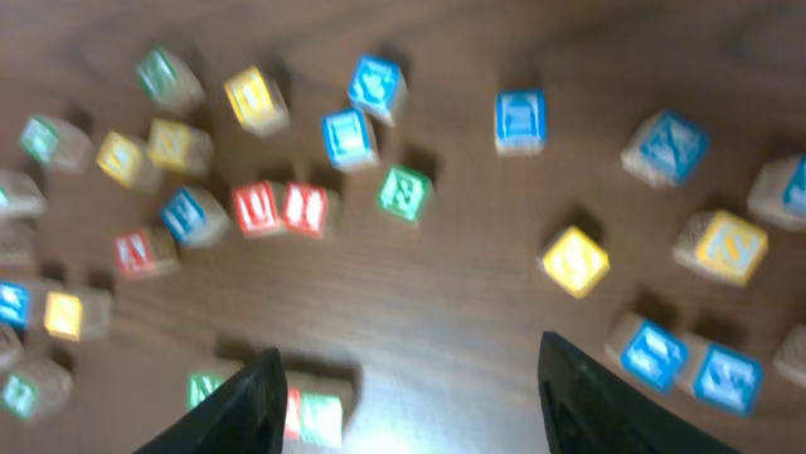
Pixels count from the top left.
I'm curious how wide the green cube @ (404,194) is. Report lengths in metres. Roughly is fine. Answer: approximately 0.03 metres
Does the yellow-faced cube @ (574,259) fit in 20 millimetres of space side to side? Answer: no
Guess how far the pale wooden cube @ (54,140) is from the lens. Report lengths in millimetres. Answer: approximately 332 millimetres
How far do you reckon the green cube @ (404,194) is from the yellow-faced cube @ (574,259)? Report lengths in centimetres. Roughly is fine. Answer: approximately 12 centimetres
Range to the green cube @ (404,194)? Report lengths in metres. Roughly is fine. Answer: approximately 0.28 metres
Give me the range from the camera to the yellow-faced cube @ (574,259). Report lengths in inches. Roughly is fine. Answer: approximately 10 inches
